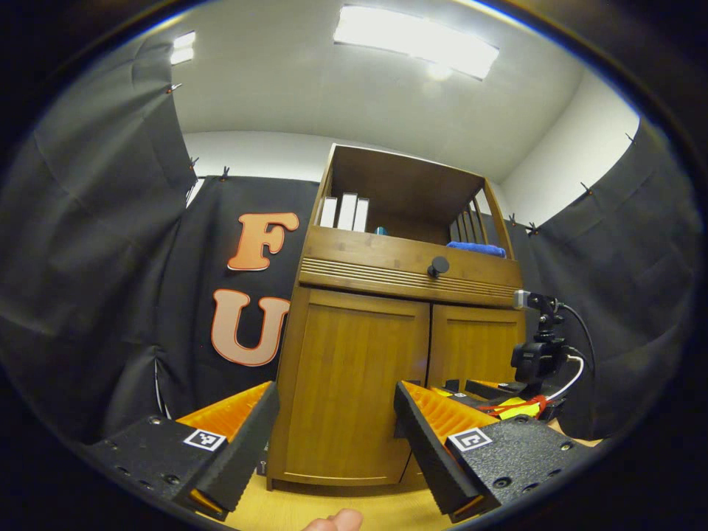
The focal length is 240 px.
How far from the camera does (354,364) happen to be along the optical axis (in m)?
0.414

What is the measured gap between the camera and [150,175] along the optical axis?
0.623 meters

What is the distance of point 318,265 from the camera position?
491 millimetres

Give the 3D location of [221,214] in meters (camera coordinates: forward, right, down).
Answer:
(1.009, -0.646, -0.288)

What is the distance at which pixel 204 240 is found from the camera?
0.934 metres

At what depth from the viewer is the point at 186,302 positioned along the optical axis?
802 mm

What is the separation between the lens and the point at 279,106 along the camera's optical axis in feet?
6.012

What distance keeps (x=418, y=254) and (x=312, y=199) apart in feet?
2.419

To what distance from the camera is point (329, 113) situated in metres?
1.933

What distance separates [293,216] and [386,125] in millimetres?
1803

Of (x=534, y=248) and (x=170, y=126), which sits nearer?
(x=170, y=126)

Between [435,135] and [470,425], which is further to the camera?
[435,135]

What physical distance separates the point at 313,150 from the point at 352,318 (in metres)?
2.095

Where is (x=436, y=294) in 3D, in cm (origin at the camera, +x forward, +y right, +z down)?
(49.3, 18.1, 7.1)

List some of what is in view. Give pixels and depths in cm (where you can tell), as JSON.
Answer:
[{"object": "wooden shoe cabinet", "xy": [385, 258], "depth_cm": 52.1}, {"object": "round dark knob", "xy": [437, 267], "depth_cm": 48.2}, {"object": "blue cloth", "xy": [475, 248], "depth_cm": 60.3}, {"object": "wooden floor", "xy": [311, 509]}]

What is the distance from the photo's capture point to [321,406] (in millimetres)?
368

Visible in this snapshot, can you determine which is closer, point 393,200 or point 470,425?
point 470,425

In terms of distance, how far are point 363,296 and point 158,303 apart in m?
0.848
